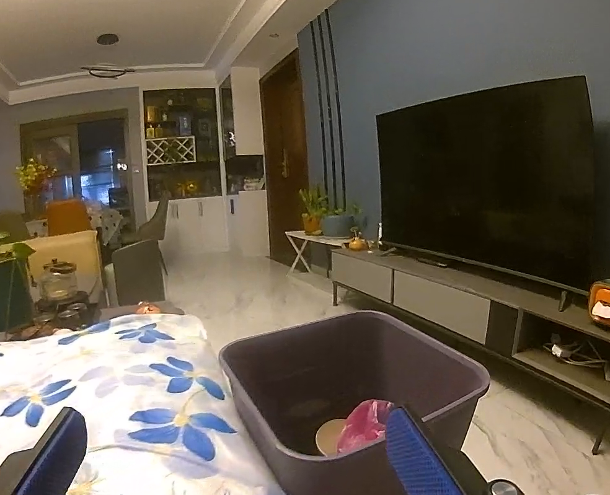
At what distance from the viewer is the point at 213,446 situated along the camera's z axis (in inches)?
11.93

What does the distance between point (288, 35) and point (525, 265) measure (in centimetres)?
321.5

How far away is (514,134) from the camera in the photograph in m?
1.47

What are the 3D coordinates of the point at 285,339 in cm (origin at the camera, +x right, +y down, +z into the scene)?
(-2.3, 11.4, 46.7)

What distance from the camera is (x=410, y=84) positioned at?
87.24 inches

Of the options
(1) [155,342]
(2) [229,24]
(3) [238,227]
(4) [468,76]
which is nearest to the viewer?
(1) [155,342]

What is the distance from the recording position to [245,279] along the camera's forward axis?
3560mm

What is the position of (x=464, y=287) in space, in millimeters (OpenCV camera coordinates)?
(701, 147, 1574)

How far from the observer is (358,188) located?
2972 mm

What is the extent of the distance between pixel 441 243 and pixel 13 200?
5.03m

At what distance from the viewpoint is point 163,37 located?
11.753 feet

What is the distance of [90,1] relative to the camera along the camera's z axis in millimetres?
2428

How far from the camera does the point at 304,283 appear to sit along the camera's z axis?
327.0 centimetres

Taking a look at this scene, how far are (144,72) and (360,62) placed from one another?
329.6cm

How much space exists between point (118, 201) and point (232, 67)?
2311 millimetres

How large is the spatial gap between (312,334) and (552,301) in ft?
4.27

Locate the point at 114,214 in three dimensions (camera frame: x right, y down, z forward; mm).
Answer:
(-1846, -374, 3444)

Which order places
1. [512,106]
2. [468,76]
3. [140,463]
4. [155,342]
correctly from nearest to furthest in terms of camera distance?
1. [140,463]
2. [155,342]
3. [512,106]
4. [468,76]

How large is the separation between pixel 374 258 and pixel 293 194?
2083 millimetres

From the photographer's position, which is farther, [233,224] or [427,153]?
[233,224]

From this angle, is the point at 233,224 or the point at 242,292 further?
the point at 233,224

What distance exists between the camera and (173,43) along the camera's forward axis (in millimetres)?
3815

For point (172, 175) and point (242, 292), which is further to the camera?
point (172, 175)
